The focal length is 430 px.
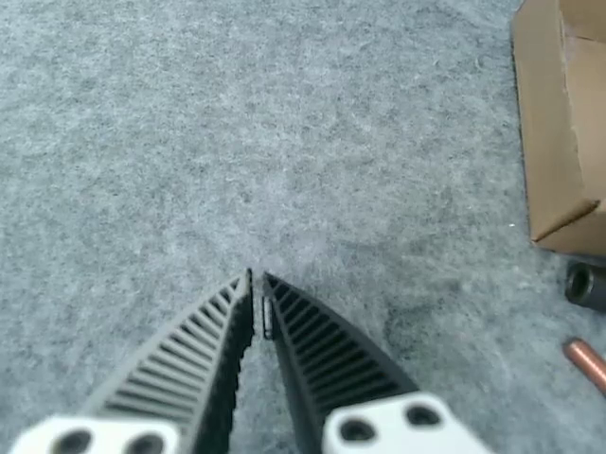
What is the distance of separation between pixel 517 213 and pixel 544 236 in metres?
0.02

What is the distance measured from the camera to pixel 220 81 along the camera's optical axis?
0.22 meters

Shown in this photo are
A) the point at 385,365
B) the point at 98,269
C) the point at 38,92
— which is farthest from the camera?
the point at 38,92

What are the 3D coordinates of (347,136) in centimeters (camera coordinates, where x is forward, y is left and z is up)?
(21.0, -2.3, 4.5)

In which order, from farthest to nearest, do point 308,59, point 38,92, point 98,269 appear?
point 308,59
point 38,92
point 98,269

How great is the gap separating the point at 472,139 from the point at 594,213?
75 millimetres

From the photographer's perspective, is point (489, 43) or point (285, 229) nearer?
point (285, 229)

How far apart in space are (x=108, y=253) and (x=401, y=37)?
196 millimetres

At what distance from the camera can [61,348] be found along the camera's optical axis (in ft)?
0.51

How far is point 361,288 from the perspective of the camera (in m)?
0.17

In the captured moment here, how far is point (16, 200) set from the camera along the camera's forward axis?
0.18 metres

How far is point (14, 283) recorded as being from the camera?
0.16 meters

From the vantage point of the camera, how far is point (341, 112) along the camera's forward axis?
0.22m

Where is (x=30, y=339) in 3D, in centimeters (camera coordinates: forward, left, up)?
(15.4, 9.8, -4.0)

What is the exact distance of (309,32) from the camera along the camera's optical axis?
0.24 metres

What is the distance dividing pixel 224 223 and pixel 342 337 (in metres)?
0.10

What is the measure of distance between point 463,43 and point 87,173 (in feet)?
0.71

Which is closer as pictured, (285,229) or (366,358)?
(366,358)

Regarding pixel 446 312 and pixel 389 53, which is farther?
pixel 389 53

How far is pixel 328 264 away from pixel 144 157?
0.314 ft

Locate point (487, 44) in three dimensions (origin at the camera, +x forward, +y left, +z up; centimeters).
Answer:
(25.2, -10.9, 10.7)

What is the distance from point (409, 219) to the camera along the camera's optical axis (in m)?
0.19

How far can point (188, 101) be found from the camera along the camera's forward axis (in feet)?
0.69
